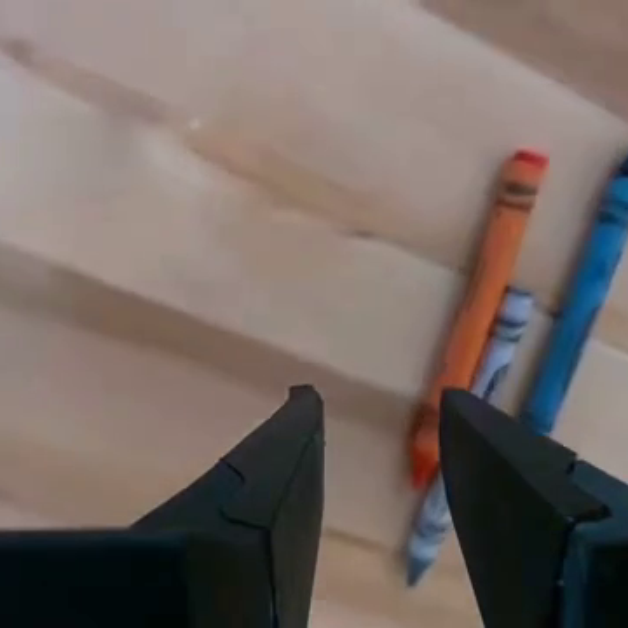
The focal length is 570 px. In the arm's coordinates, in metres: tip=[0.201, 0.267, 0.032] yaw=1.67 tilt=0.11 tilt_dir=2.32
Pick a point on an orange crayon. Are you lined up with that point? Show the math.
Orange crayon: pixel (525, 166)
Spot straight below the gripper: (363, 340)
Gap right in the picture: about 0.040 m
Gap up in the picture: about 0.044 m
Picture right, in the arm's axes = (cos(yaw), sin(yaw)) = (cos(1.67), sin(1.67)) = (-0.099, 0.995)
Picture up, in the arm's axes = (-sin(yaw), cos(yaw)) = (-0.995, -0.099)
Move = gap right * picture right + gap up * picture up = 0.040 * (-0.099, 0.995) + 0.044 * (-0.995, -0.099) = (-0.048, 0.035) m
Goal = tip + move = (0.201, 0.267) + (-0.048, 0.035) = (0.153, 0.302) m
Distance to move = sqrt((-0.048)^2 + 0.035^2) = 0.059 m
Lined up (within 0.02 m)? 0.059 >= 0.02, so no
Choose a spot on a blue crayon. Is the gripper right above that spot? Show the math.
Blue crayon: pixel (602, 250)
Spot straight below the gripper: (363, 340)
Gap right in the picture: about 0.062 m
Gap up in the picture: about 0.024 m
Picture right, in the arm's axes = (cos(yaw), sin(yaw)) = (cos(1.67), sin(1.67)) = (-0.099, 0.995)
Picture up, in the arm's axes = (-sin(yaw), cos(yaw)) = (-0.995, -0.099)
Move = gap right * picture right + gap up * picture up = 0.062 * (-0.099, 0.995) + 0.024 * (-0.995, -0.099) = (-0.030, 0.059) m
Goal = tip + move = (0.201, 0.267) + (-0.030, 0.059) = (0.171, 0.326) m
Distance to move = sqrt((-0.030)^2 + 0.059^2) = 0.066 m
Lined up (within 0.02 m)? 0.066 >= 0.02, so no
